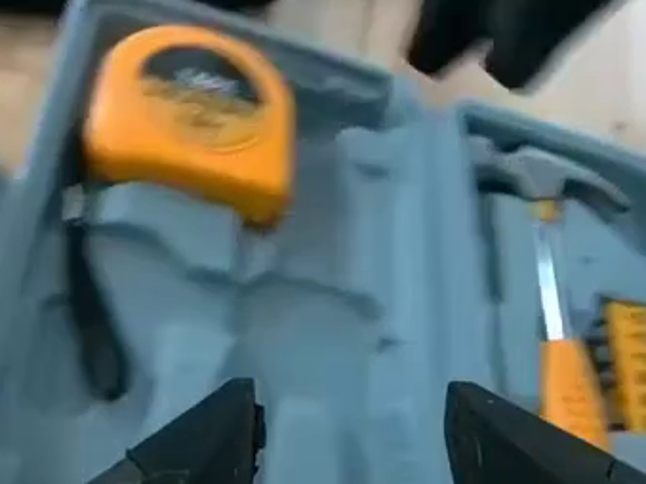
Question: For the orange tape measure @ [185, 121], is its width over 3.6 inches? Answer yes or no.
Answer: No

Question: Can you measure the hammer @ [545, 178] to the orange tape measure @ [185, 121]? Answer in inches.
Answer: 5.7

Question: For the hammer @ [545, 178] and the orange tape measure @ [185, 121], whose distance to the camera is larger?
Answer: hammer

